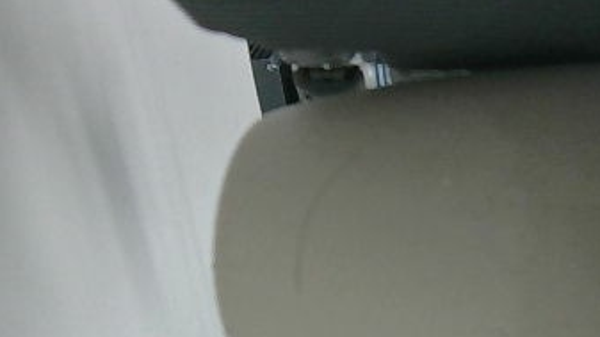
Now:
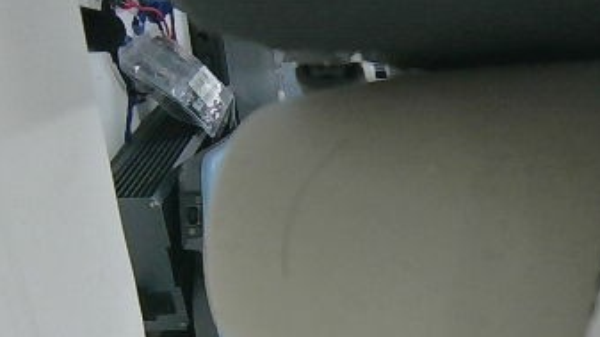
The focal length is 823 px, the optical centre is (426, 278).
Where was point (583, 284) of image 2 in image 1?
moved
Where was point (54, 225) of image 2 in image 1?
[191, 50]
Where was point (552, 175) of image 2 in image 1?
moved
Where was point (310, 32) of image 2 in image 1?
on the gripper
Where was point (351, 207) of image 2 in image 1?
moved
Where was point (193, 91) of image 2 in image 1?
out of view
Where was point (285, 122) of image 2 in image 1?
moved
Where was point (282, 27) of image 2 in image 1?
on the gripper
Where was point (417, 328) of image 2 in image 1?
moved
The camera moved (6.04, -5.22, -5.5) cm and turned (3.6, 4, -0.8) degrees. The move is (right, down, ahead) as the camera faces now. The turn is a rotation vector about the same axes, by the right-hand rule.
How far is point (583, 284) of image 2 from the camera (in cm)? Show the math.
Same point in image 1: it moved, so can't triangulate
Depth ≈ 10.0 cm
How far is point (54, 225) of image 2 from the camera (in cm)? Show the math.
Same point in image 1: (191, 50)
Lens distortion: small
Corrected for the turn = (191, 50) rotated by (-3.6, -4, 0.8) degrees = (135, 97)
Shift in y = 97 - 225 = -128 px
Pixels from centre = 97 - 278 = -181 px
Depth = (focal length * move down - pixels from centre * move ahead) / shift = (823 * (-5.22) - (-181) * (-5.5)) / (-128) = (-4296.06 - 995.5) / (-128) = -5291.56 / (-128) = 41.3 cm
